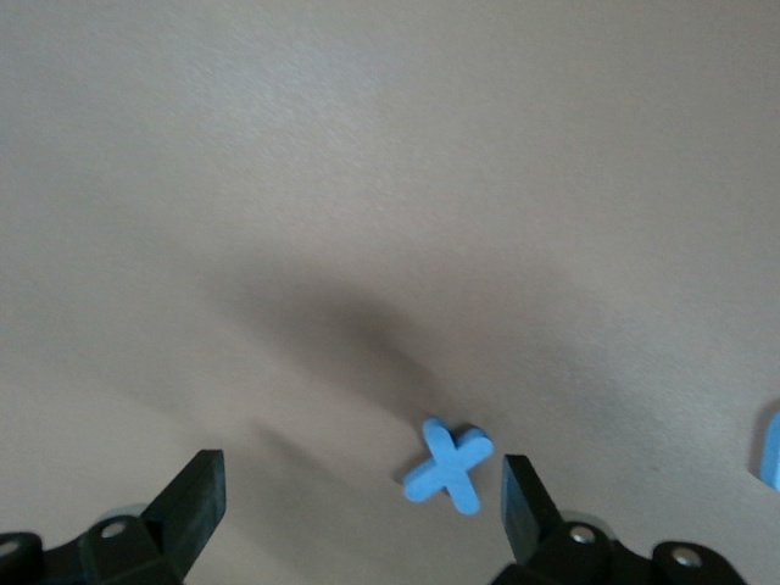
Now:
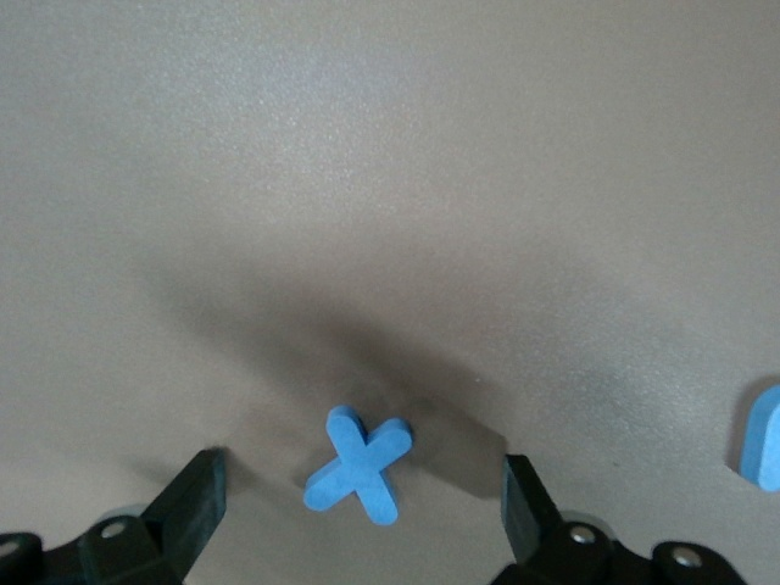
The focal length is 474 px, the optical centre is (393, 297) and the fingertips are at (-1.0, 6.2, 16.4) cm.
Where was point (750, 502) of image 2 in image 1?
[769, 504]
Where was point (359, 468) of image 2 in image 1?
[449, 467]
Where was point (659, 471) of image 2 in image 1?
[692, 475]
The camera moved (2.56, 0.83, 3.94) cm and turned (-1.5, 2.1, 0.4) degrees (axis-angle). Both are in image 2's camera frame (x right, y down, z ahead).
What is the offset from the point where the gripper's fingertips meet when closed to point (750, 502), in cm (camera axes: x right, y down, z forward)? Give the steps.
Match in image 1: (769, 504)
Lens distortion: small
Without the rotation = (769, 504) rotated by (1.5, -2.1, -0.4) degrees = (739, 481)
Shift in y = 481 − 502 = -21 px
Pixels from centre = 481 − 297 = 184 px
Depth = (focal length × move down − pixels from centre × move ahead) ÷ shift = (474 × 0.83 − 184 × 3.94) ÷ (-21) = (393.42 − 724.96) ÷ (-21) = -331.54 ÷ (-21) = 15.8 cm
Right of the camera = (x − centre x) × depth ÷ focal length = (750 − 393) × 15.8 ÷ 474 = 11.9 cm
Down from the camera = (y − centre y) × depth ÷ focal length = (502 − 297) × 15.8 ÷ 474 = 6.8 cm
Offset = (right, down, depth) − fingertips = (11.9, 6.8, 15.8) − (-1.0, 6.2, 16.4) = (12.9, 0.6, -0.6) cm
Between the fingers? no
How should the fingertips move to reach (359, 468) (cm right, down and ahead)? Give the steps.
Match in image 1: (449, 467)
Lens distortion: small
Without the rotation = (449, 467) rotated by (1.5, -2.1, -0.4) degrees = (432, 452)
Shift in x = 432 − 359 = 73 px
Pixels from centre = 432 − 393 = 39 px
Depth = (focal length × move right − pixels from centre × move ahead) ÷ shift = (474 × 2.56 − 39 × 3.94) ÷ 73 = (1213.44 − 153.66) ÷ 73 = 1059.78 ÷ 73 = 14.5 cm
Right of the camera = (x − centre x) × depth ÷ focal length = (359 − 393) × 14.5 ÷ 474 = -1.0 cm
Down from the camera = (y − centre y) × depth ÷ focal length = (468 − 297) × 14.5 ÷ 474 = 5.2 cm
Offset = (right, down, depth) − fingertips = (-1.0, 5.2, 14.5) − (-1.0, 6.2, 16.4) = (0.0, -1.0, -1.9) cm
Between the fingers? maybe
